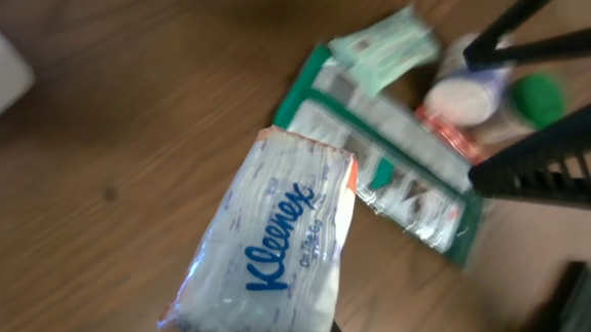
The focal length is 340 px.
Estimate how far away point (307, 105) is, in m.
0.37
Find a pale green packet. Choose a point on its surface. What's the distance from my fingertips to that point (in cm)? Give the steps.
Where the fingertips would meet: pixel (261, 303), depth ≈ 9.5 cm
Pale green packet: pixel (377, 52), depth ≈ 40.2 cm
Forward = object depth - fingertip depth = 40.2 - 9.5 = 30.7 cm
Right of the fingertips ≈ 13.8 cm
Down from the fingertips ≈ -19.4 cm
Distance = √(forward² + right² + down²) = √(30.7² + 13.8² + (-19.4)²) = 38.8 cm
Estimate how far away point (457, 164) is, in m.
0.43
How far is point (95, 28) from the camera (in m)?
0.33
